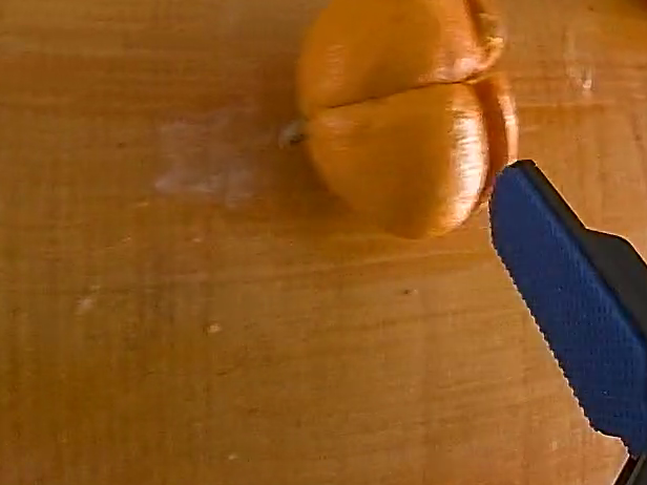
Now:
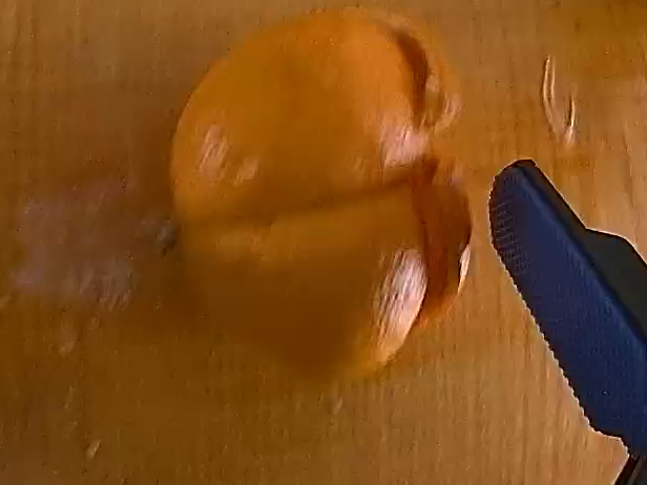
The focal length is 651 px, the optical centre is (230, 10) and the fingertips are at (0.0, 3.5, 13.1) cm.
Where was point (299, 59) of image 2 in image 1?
out of view
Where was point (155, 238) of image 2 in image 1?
[276, 143]
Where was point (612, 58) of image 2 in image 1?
[620, 33]
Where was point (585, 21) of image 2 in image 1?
[597, 3]
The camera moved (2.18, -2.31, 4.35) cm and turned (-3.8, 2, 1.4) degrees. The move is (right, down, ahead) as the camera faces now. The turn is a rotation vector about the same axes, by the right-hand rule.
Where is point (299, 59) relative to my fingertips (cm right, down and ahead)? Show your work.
Same point in image 1: out of view, so can't triangulate
Estimated depth ≈ 11.3 cm
Right of the camera = (x - centre x) × depth / focal length = (299 - 230) × 11.3 / 651 = 1.2 cm
Down from the camera = (y - centre y) × depth / focal length = (59 - 10) × 11.3 / 651 = 0.9 cm
From the fingertips = (right, down, depth) - fingertips = (1.2, 0.9, 11.3) - (0.0, 3.5, 13.1) = (1.2, -2.6, -1.8) cm
Would the fingertips close on that exact spot? no
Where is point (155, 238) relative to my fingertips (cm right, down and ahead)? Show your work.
Same point in image 1: (276, 143)
Lens distortion: small
With the camera's turn undone = (276, 143) rotated by (3.8, -2, -1.4) degrees = (255, 97)
Disparity in y = 97 - 238 = -141 px
Pixels from centre = 97 - 10 = 87 px
Depth = (focal length × move down - pixels from centre × move ahead) / disparity = (651 × (-2.31) - 87 × 4.35) / (-141) = (-1503.81 - 378.45) / (-141) = -1882.26 / (-141) = 13.3 cm
Right of the camera ≈ -1.6 cm
Down from the camera ≈ 4.9 cm
From the fingertips = (right, down, depth) - fingertips = (-1.6, 4.9, 13.3) - (0.0, 3.5, 13.1) = (-1.6, 1.4, 0.2) cm
Would the fingertips close on that exact spot? maybe
